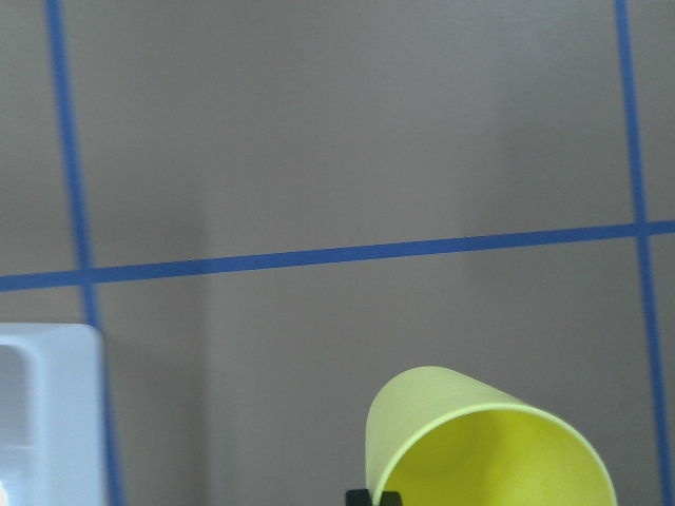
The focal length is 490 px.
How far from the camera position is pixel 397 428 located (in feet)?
0.61

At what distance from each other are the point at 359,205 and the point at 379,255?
0.134 feet

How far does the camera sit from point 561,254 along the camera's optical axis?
38.1 cm

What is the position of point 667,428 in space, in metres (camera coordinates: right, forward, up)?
(0.263, 0.390, -0.138)

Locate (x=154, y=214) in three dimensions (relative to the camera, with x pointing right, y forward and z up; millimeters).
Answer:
(-132, 354, 30)

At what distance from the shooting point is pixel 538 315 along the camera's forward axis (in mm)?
380

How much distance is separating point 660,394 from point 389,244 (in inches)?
9.83

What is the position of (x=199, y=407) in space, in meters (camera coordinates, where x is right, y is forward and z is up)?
(-0.101, 0.358, -0.111)

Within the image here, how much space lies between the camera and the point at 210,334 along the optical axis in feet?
1.18

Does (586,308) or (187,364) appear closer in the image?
(187,364)

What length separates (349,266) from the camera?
367mm

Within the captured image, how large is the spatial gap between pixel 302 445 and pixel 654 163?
0.35 m

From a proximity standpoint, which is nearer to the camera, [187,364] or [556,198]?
[187,364]

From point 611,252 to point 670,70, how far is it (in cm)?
15.3

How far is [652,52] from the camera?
0.39 meters

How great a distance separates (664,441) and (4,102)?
0.56 meters

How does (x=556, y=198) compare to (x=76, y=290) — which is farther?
(x=556, y=198)

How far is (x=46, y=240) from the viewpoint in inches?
13.69

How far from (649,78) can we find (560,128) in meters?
0.08

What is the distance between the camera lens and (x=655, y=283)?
388 millimetres

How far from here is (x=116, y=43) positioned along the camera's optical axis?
0.35 m
